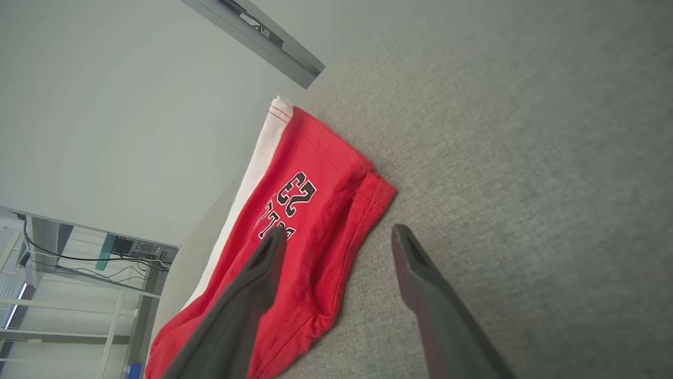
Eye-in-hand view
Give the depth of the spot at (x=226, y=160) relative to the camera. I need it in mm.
Around 783 mm.
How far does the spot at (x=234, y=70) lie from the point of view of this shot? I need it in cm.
Roughly 56.6 cm from the viewpoint.
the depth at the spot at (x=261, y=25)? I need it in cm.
50.8 cm or so.
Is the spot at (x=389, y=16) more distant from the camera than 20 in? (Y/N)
N
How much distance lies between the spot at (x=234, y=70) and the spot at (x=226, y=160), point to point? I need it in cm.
Approximately 28.8 cm.
